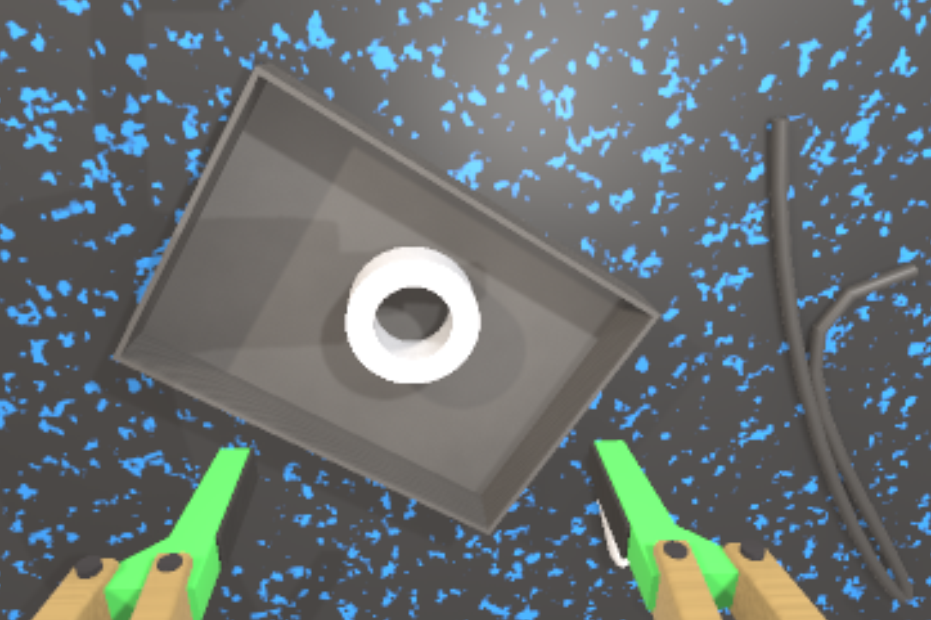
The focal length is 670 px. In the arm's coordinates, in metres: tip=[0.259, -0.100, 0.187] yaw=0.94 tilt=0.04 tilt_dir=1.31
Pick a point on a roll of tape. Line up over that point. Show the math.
Roll of tape: pixel (423, 351)
Going straight down, the gripper lands at: (410, 292)
Error right in the image ≈ 0.004 m
Error up in the image ≈ -0.023 m
Image right, in the arm's axes = (cos(yaw), sin(yaw)) = (cos(0.94), sin(0.94)) = (0.590, 0.808)
Image up, in the arm's axes = (-sin(yaw), cos(yaw)) = (-0.808, 0.590)
Move = error right · image right + error up · image up = 0.004 · (0.590, 0.808) + (-0.023) · (-0.808, 0.590) = (0.021, -0.010) m
New position = tip + move = (0.259, -0.100) + (0.021, -0.010) = (0.280, -0.110) m
Distance to move = √(0.021² + (-0.010)²) = 0.023 m
Lined up to begin with (within 0.02 m)? 0.023 ≥ 0.02, so no
